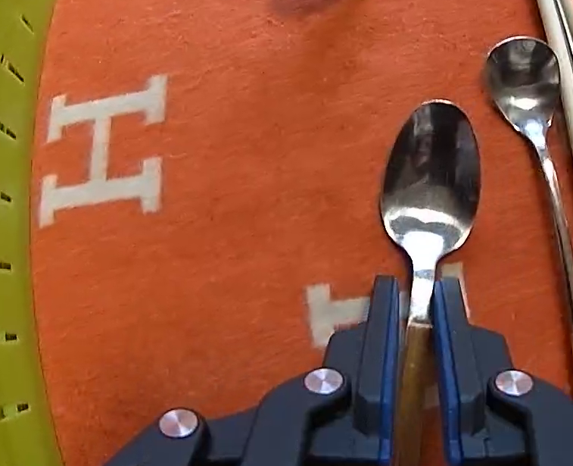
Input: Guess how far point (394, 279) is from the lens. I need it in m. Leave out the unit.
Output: 0.118
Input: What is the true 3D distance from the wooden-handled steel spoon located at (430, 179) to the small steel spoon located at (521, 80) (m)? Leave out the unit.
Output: 0.047
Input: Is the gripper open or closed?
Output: It is mostly closed, with its fingers close on either side of a handle.
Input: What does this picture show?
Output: A dark gripper is around the handle of a metal spoon above an orange-red surface with pale letter-like markings, with a smaller spoon to the right and a yellow-green edge on the left.
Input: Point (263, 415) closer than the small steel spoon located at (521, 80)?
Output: Yes.
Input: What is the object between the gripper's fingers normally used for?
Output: It is normally used for eating, stirring or serving food.
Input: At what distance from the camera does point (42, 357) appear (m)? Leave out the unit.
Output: 0.134
